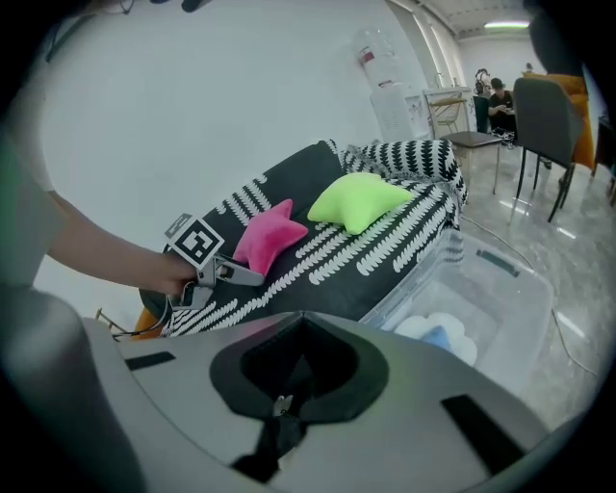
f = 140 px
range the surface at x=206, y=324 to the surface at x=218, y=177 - 70.2cm.
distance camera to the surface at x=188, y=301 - 20.5cm.
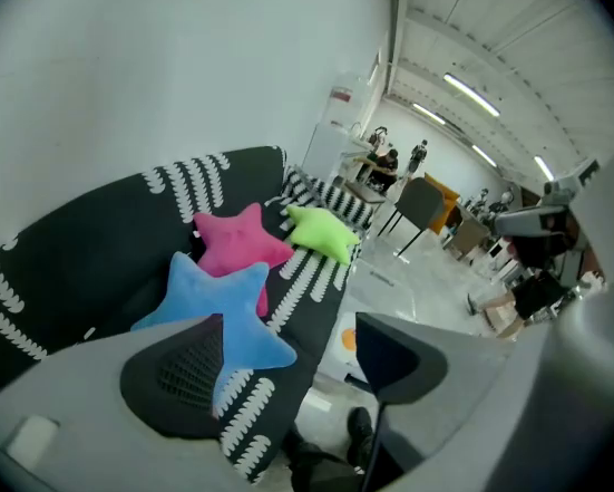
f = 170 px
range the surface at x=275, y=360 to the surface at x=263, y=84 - 93.7cm.
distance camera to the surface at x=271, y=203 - 90.3cm.
